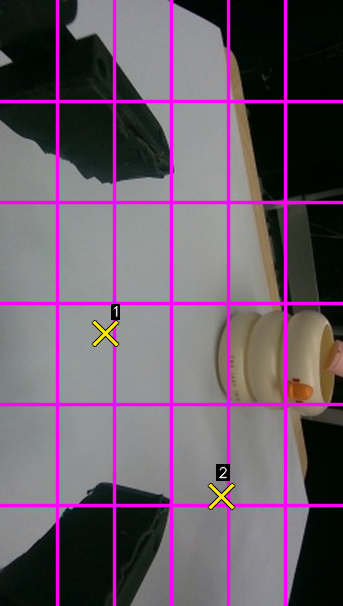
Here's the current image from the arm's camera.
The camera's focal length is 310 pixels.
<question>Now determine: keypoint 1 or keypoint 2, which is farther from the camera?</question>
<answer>keypoint 2</answer>
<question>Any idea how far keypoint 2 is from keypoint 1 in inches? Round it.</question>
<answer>10</answer>
